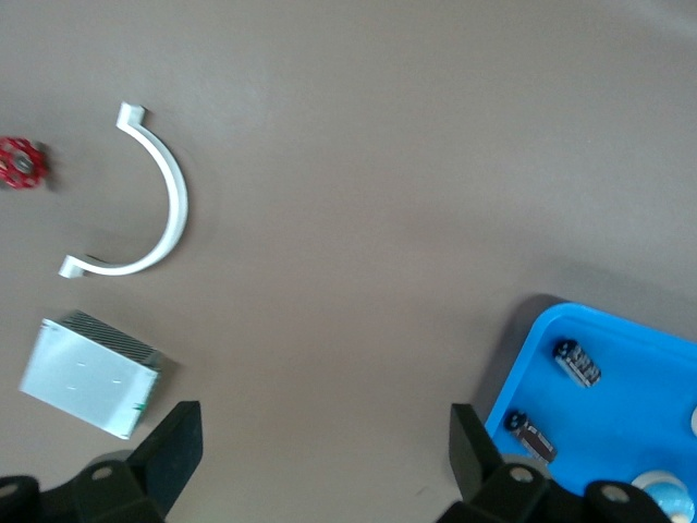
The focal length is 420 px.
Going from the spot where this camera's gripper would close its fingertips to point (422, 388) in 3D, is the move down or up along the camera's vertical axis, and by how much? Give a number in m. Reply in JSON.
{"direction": "down", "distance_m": 0.081}

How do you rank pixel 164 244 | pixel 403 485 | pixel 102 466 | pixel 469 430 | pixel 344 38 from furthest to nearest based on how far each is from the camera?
pixel 403 485 > pixel 164 244 > pixel 344 38 > pixel 469 430 > pixel 102 466

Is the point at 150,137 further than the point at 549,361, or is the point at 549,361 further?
the point at 549,361

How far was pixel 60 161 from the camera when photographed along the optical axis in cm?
44.3

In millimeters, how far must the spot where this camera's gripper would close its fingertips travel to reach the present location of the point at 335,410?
355

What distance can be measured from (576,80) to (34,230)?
0.59 meters

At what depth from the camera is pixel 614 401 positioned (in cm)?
48.5

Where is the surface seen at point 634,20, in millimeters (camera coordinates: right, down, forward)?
(267, -233, 396)

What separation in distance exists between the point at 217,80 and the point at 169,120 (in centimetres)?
6.5

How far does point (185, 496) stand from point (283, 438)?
0.518 feet

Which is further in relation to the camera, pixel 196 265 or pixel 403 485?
pixel 403 485

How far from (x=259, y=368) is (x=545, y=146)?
39.3 cm

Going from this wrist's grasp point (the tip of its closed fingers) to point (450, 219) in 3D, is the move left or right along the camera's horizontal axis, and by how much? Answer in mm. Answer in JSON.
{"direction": "right", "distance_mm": 114}

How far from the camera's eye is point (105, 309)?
18.96 inches

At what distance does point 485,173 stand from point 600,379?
10.74 inches

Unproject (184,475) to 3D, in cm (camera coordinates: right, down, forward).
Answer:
(-5.5, 6.9, 13.7)

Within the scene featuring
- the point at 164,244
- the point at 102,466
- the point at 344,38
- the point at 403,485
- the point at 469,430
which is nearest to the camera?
the point at 102,466

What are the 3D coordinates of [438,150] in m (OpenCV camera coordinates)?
(0.088, -0.117, 0.429)

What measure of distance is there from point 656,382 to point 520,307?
184 millimetres

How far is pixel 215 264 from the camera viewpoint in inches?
18.27

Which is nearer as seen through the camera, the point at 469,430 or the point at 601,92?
the point at 469,430

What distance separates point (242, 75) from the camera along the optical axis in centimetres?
41.8

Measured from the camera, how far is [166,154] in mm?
426

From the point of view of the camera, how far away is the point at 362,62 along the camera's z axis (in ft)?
1.35

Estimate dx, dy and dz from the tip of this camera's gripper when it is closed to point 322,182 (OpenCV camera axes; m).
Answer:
(-0.020, -0.149, 0.276)

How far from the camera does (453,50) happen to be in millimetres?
407

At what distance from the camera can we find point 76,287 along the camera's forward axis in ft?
1.56
